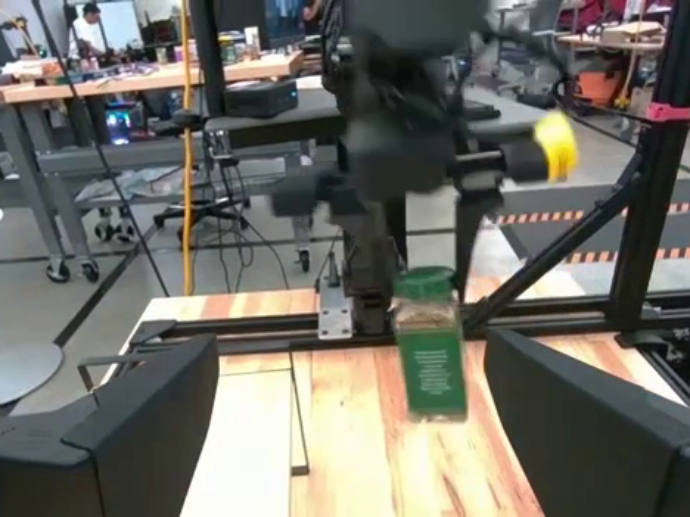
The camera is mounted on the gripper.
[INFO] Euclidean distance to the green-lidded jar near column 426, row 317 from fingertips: 22.5 cm
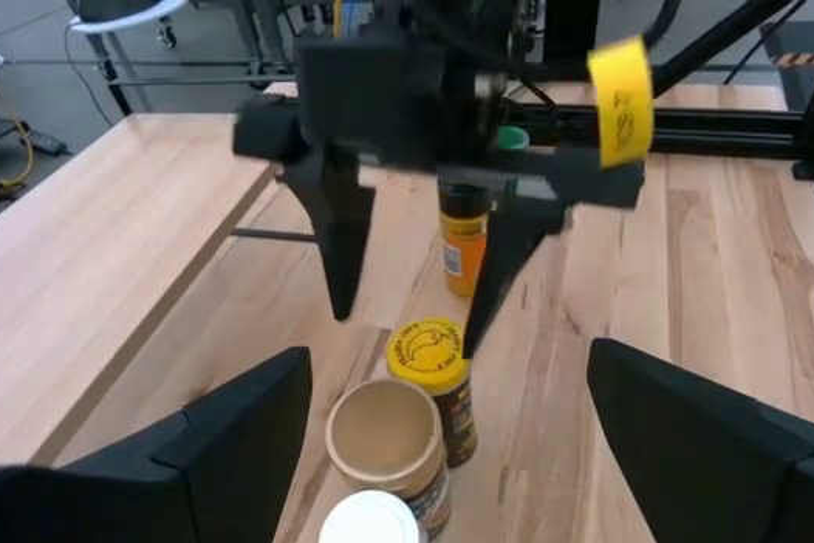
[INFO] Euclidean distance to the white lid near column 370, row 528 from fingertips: 14.3 cm
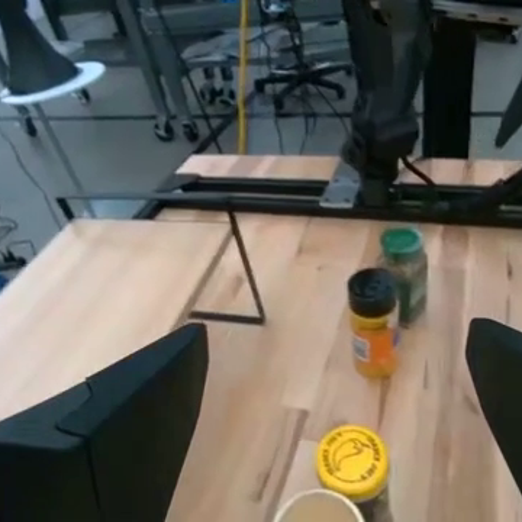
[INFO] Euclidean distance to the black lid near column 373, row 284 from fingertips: 32.0 cm
